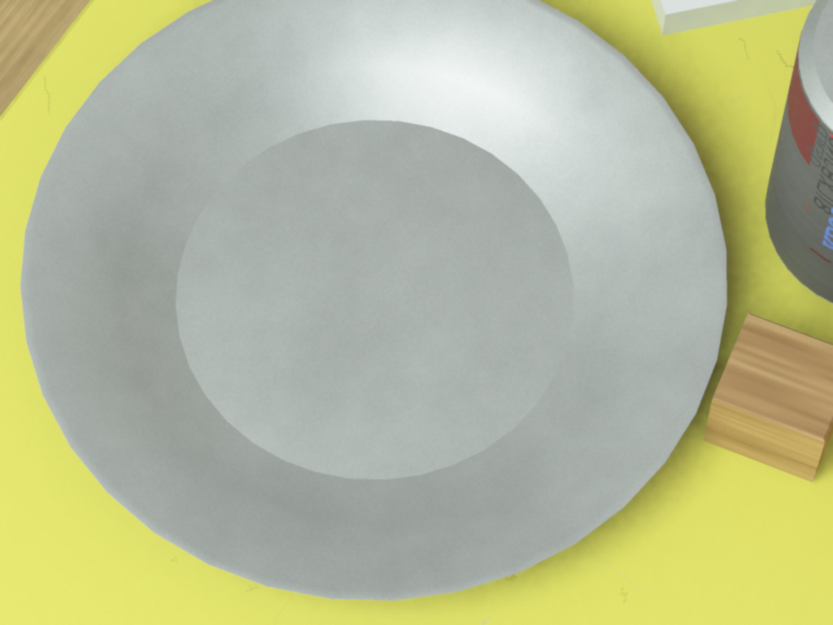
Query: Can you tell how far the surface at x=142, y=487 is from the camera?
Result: The depth is 101.2 centimetres.
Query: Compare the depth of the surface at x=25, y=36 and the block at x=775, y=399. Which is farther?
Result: My answer is the surface at x=25, y=36.
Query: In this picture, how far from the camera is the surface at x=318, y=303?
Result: Roughly 105.8 centimetres.
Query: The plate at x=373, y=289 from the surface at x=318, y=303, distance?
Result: Looks like 1.9 centimetres.
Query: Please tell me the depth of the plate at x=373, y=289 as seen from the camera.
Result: 106.0 centimetres.
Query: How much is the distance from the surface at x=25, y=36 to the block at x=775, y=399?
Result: It's about 116.1 centimetres.
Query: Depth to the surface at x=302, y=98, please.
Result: It's about 108.6 centimetres away.
